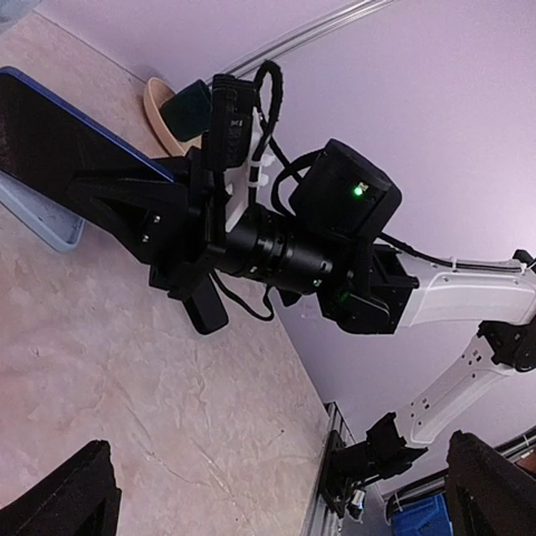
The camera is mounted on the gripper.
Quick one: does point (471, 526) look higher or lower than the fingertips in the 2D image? lower
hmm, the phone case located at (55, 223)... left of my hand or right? left
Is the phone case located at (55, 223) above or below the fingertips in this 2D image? above
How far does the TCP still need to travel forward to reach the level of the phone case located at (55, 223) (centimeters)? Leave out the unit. 20
